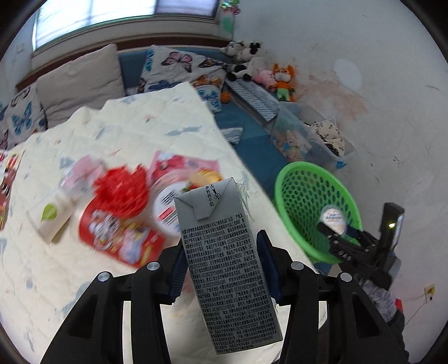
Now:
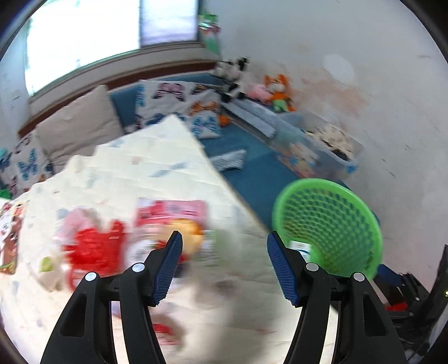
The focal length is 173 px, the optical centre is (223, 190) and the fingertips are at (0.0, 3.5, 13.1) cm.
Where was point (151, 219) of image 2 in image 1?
[171, 171]
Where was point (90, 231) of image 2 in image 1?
[120, 170]
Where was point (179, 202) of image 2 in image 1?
[196, 160]
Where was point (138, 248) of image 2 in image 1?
[161, 195]
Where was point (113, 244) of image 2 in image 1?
[141, 185]
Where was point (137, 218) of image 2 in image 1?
[156, 169]
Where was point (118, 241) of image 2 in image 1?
[144, 184]
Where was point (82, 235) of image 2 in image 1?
[110, 174]
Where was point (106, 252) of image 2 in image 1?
[137, 191]
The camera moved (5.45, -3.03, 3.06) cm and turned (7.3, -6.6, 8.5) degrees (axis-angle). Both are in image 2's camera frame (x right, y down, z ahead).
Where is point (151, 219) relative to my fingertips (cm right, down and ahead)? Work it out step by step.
Same point in image 1: (171, 171)
Lens distortion: small
Corrected for the turn = (171, 171) rotated by (-7.3, 6.6, -8.5) degrees = (192, 199)
Disparity in x = 192 − 151 = 41 px
Pixels from centre = 192 − 223 = -31 px
Depth = (focal length × move right − pixels from centre × move ahead) ÷ disparity = (173 × 5.45 − (-31) × 3.06) ÷ 41 = (942.85 − (-94.86)) ÷ 41 = 1037.71 ÷ 41 = 25.3 cm
Right of the camera ≈ -11.4 cm
Down from the camera ≈ 4.6 cm
From the fingertips = (right, down, depth) − fingertips = (-11.4, 4.6, 25.3) − (0.0, 3.5, 13.1) = (-11.4, 1.1, 12.2) cm
Would the fingertips close on that exact spot? no
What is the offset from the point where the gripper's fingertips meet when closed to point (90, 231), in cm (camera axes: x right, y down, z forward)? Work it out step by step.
Same point in image 1: (120, 170)
Lens distortion: too large to triangulate
Depth ≈ 14.4 cm
Right of the camera ≈ -14.5 cm
Down from the camera ≈ 4.5 cm
From the fingertips = (right, down, depth) − fingertips = (-14.5, 4.5, 14.4) − (0.0, 3.5, 13.1) = (-14.5, 1.0, 1.3) cm
Would the fingertips close on that exact spot? no
